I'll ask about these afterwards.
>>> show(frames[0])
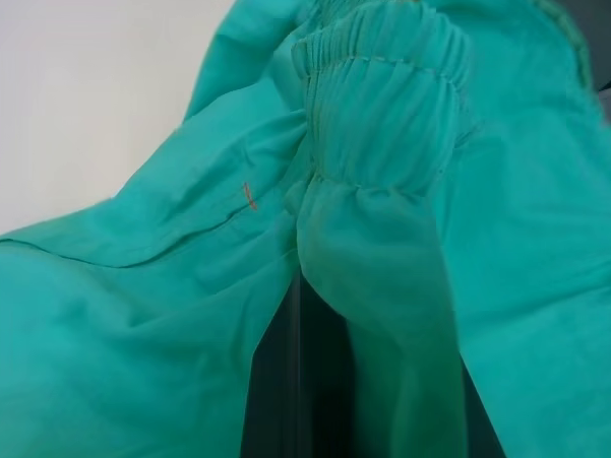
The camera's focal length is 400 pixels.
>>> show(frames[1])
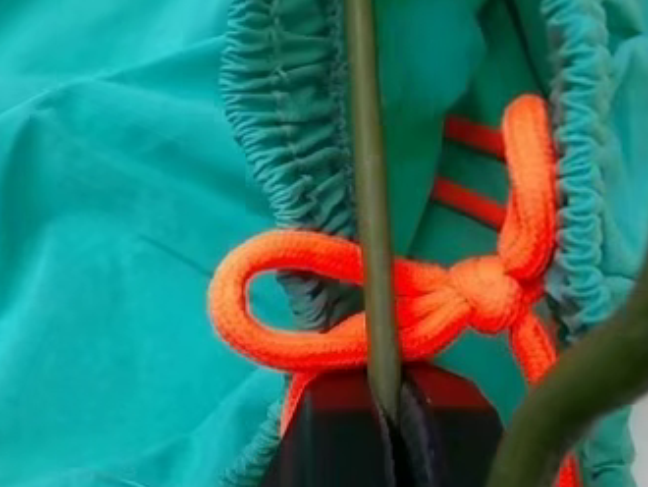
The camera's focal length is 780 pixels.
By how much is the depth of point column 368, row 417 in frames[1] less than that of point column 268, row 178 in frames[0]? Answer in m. 0.060
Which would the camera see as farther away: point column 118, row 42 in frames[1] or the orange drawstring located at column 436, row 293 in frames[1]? point column 118, row 42 in frames[1]
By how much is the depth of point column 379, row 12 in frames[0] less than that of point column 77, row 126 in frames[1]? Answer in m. 0.128
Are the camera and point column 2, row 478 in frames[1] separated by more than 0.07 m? Yes
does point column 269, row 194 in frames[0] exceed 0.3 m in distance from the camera No
